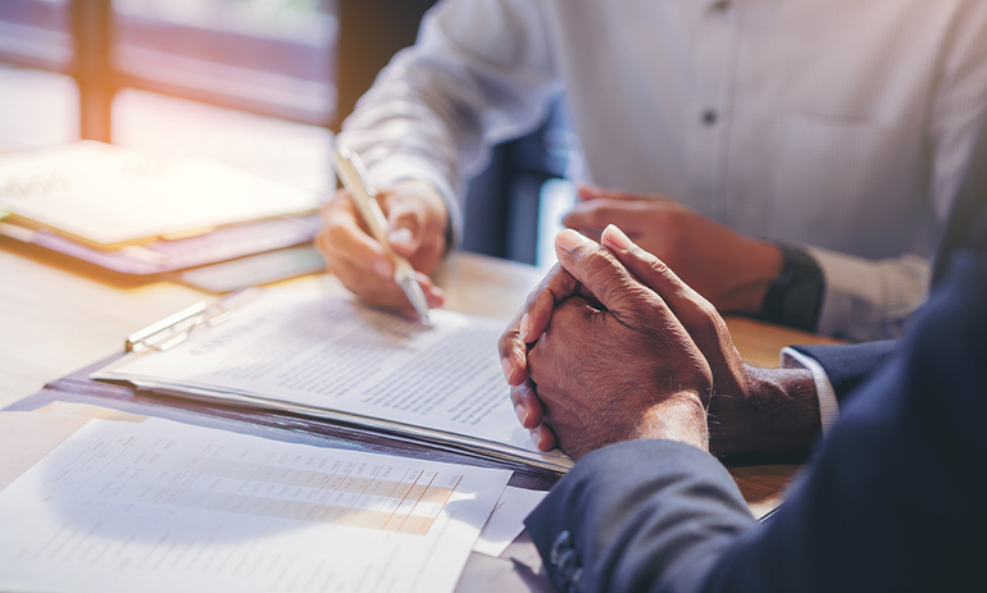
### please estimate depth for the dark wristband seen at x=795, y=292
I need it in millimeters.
roughly 683 millimeters

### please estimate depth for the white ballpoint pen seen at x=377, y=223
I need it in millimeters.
roughly 674 millimeters

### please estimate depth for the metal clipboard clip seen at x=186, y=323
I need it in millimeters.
roughly 592 millimeters

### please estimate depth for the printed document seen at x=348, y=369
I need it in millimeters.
roughly 550 millimeters

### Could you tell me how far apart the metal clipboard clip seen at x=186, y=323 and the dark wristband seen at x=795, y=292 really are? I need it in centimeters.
roughly 39.0 centimeters

